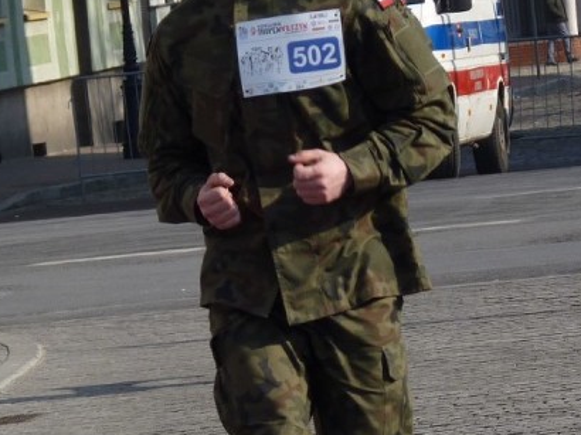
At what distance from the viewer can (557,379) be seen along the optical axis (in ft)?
34.9

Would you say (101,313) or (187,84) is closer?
(187,84)

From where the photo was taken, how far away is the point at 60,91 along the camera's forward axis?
1506 inches

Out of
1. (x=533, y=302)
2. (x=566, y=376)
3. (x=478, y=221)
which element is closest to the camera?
(x=566, y=376)

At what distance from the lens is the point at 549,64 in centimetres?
3043

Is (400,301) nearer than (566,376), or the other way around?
(400,301)

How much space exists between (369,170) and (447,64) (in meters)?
17.6

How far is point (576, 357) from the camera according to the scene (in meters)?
11.3

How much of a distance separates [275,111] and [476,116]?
717 inches

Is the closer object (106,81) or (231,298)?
(231,298)

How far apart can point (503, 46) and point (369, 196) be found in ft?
66.7

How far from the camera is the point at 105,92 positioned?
30.7 m

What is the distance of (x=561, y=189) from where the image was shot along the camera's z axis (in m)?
20.9

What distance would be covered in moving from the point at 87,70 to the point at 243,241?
111ft

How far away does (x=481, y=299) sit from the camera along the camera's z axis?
1402cm

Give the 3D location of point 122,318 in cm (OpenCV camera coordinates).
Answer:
(-97, 58, 1485)

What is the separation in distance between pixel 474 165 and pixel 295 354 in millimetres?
22051

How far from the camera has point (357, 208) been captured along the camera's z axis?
553 cm

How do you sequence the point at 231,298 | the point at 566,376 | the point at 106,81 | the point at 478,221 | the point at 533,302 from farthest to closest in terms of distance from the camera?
1. the point at 106,81
2. the point at 478,221
3. the point at 533,302
4. the point at 566,376
5. the point at 231,298

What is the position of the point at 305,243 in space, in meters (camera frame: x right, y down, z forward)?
(0.03, 0.05, 5.45)

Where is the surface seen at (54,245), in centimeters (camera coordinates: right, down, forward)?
(-186, 22, 2024)

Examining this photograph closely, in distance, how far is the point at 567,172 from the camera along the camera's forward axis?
23230 millimetres

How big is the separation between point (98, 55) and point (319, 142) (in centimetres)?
3419
